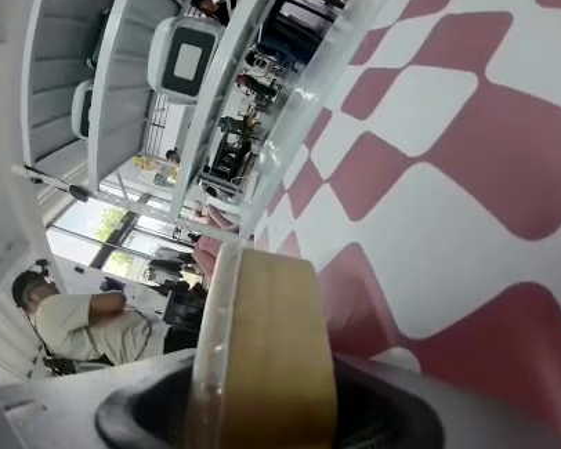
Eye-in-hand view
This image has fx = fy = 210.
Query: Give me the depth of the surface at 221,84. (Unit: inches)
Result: 30
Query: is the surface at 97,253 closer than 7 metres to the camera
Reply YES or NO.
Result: YES
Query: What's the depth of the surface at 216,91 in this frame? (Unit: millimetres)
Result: 697
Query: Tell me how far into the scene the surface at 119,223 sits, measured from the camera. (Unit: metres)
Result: 5.23
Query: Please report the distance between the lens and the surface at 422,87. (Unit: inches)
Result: 6
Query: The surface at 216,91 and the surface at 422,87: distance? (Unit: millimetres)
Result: 750
